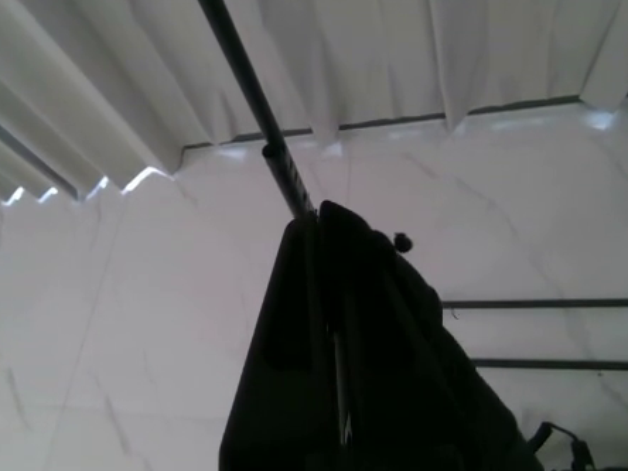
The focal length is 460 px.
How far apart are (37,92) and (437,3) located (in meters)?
1.098

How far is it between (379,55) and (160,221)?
2.817ft

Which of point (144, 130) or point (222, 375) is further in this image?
point (144, 130)

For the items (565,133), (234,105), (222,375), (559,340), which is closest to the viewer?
(559,340)

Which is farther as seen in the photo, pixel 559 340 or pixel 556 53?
pixel 556 53

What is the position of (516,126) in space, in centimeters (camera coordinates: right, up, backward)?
(59.2, 31.9, -138.7)

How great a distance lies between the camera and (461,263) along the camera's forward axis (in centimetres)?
122.5

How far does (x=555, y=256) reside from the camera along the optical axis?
46.59 inches

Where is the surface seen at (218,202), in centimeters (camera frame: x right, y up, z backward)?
(-31.5, 10.6, -149.9)

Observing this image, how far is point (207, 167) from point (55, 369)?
801 mm

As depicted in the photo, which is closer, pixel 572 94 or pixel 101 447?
pixel 101 447

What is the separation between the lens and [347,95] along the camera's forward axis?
1426 millimetres

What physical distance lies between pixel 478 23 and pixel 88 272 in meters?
1.369

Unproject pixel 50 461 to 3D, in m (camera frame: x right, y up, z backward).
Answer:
(-0.719, -0.618, -1.194)

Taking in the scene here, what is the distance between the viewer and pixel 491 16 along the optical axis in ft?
3.867

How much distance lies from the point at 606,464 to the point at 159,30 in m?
1.470

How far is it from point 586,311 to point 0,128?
5.652 ft

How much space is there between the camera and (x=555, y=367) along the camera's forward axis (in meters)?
1.059

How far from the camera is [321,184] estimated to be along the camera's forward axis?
1.444 meters

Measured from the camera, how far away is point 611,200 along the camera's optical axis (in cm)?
122.3

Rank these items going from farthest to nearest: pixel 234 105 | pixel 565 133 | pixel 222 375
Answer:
pixel 234 105 > pixel 565 133 > pixel 222 375

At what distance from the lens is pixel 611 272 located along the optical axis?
113.6 centimetres

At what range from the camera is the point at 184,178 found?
5.178 feet
